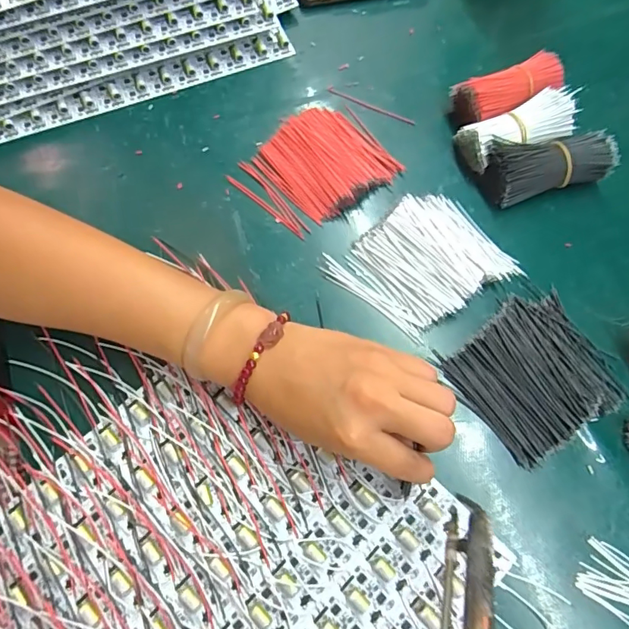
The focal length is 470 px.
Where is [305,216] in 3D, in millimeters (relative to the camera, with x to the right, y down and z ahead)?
(-7, -77, 374)

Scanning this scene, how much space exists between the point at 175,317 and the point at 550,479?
258mm

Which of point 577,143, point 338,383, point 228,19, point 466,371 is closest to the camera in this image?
point 338,383

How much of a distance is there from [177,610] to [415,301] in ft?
0.81

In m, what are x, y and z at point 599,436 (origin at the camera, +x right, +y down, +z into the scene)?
(0.190, 0.081, 0.316)

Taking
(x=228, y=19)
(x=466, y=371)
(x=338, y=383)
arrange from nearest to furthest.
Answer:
(x=338, y=383) < (x=466, y=371) < (x=228, y=19)

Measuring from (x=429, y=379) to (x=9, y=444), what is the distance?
27.1cm

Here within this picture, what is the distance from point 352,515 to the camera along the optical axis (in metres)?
0.30

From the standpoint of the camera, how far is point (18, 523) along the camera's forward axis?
0.943 feet

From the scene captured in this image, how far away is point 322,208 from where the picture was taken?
371mm

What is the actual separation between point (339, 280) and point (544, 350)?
0.15m

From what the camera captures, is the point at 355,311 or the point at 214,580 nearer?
the point at 214,580

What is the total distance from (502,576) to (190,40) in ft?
1.55

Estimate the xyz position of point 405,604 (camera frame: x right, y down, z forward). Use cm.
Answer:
(5.4, 17.1, 28.0)

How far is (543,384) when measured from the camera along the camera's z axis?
31.3 cm

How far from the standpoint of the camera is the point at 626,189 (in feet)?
1.24

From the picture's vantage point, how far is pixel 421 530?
11.59 inches

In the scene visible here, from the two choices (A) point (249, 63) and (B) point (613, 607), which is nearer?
(B) point (613, 607)

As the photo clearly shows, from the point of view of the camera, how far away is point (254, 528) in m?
0.29

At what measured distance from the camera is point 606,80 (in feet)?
1.38

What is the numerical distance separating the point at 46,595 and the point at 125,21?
0.42 meters

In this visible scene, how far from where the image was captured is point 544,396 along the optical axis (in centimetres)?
31.0

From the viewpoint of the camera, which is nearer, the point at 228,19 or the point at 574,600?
the point at 574,600
